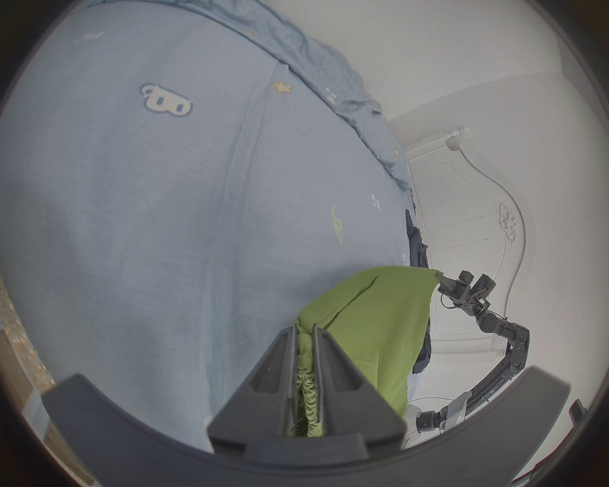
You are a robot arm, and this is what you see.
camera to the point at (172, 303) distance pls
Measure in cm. about 7.7 centimetres
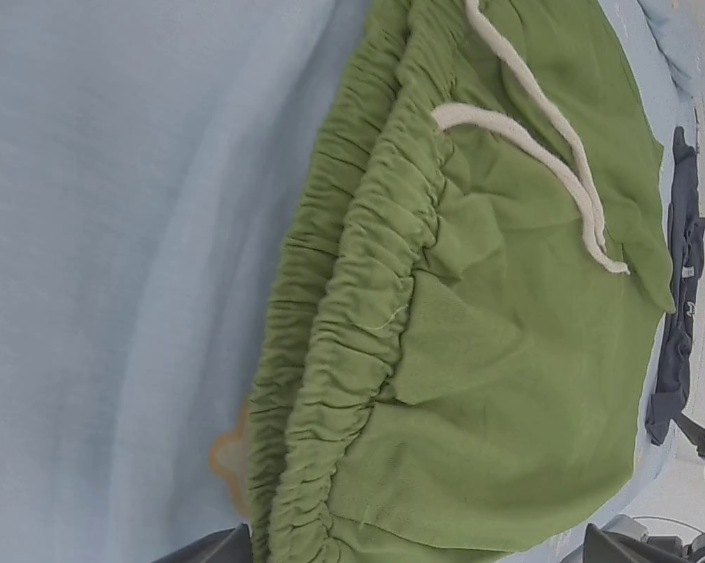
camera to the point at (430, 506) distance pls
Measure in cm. about 11.3 centimetres
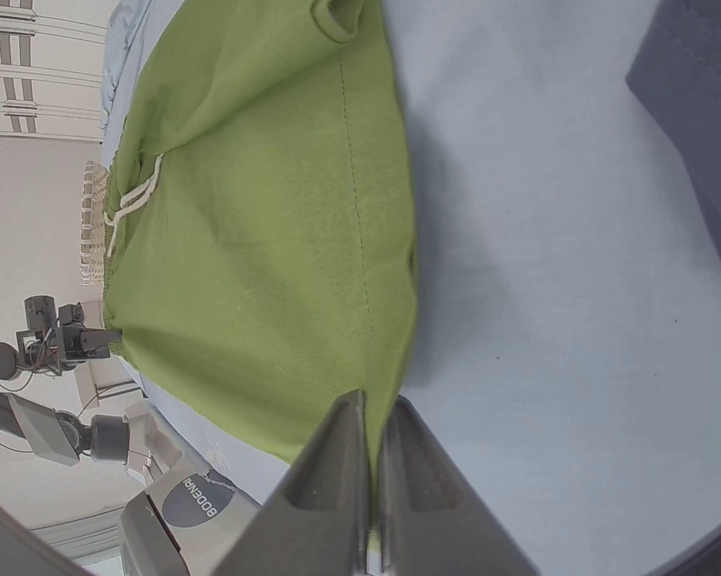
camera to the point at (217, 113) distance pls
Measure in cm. about 13.0 centimetres
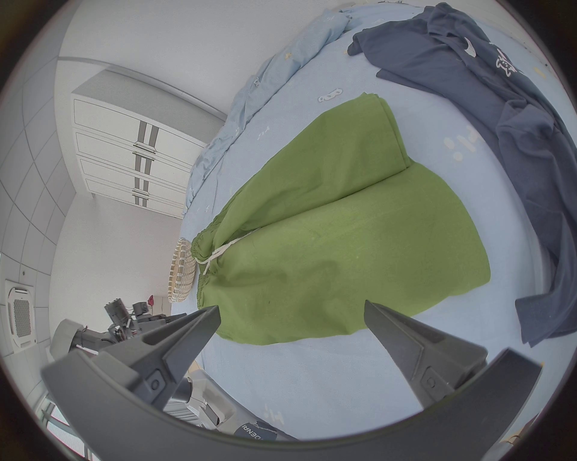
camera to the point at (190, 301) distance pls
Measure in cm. about 54.2 centimetres
